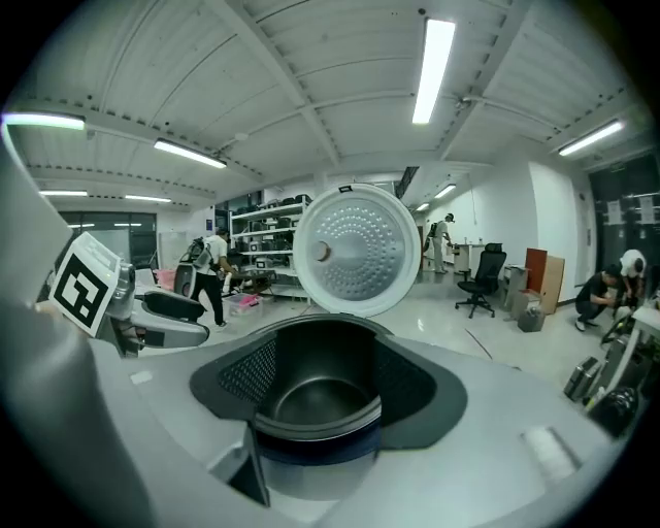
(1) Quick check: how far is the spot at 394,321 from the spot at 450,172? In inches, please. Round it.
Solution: Around 150 inches
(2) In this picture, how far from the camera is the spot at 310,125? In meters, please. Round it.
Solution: Around 1.66 meters
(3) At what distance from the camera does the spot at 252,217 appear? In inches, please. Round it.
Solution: Around 130 inches
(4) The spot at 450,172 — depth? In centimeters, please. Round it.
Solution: Around 297 centimeters
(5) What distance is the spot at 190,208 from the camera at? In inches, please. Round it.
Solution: Around 177 inches
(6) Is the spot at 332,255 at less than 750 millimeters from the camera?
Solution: Yes
